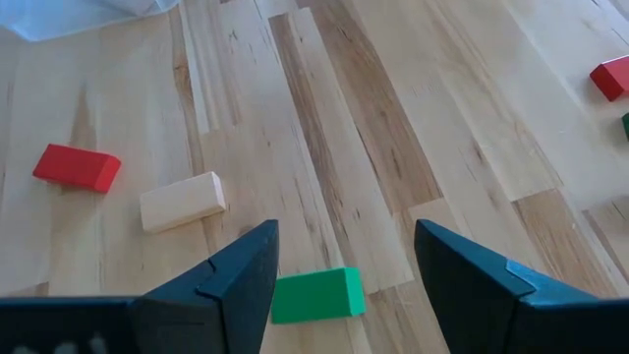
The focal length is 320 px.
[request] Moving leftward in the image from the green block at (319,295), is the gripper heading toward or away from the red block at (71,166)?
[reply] toward
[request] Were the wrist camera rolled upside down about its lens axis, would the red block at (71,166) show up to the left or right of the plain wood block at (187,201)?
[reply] right
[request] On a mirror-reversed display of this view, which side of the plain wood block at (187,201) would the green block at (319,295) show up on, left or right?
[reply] left
